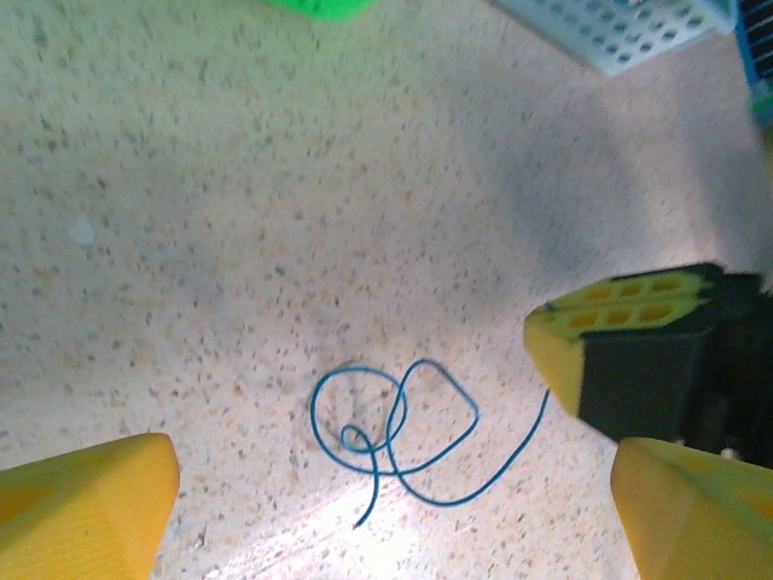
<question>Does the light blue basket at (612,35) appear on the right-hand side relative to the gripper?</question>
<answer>Yep</answer>
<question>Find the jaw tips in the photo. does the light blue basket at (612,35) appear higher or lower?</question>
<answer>Higher</answer>
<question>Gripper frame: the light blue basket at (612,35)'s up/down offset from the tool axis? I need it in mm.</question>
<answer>up by 83</answer>
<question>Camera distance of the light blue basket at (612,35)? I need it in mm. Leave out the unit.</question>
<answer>311</answer>
